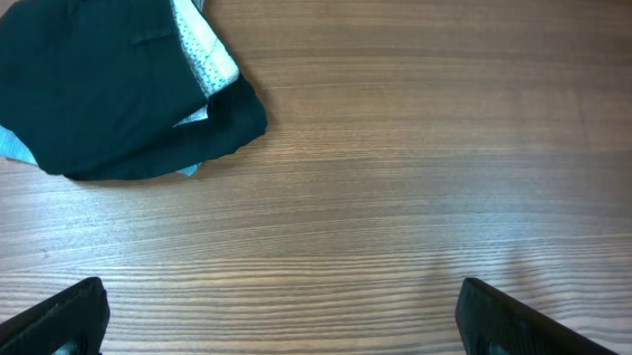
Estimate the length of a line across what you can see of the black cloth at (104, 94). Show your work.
Actual span: about 18.5 cm
Edges: (31, 150), (177, 39)
Apparent span = sqrt((177 - 31)^2 + (150 - 39)^2) = 183 px
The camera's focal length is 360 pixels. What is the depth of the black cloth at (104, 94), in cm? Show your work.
Depth = focal length * actual span / apparent span = 360 * 18.5 / 183 = 36.4 cm
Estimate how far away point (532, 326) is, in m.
0.07
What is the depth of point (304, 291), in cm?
43.0
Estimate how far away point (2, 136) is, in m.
0.41
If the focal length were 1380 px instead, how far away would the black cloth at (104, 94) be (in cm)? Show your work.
Depth = focal length * actual span / apparent span = 1380 * 18.5 / 183 = 139.5 cm
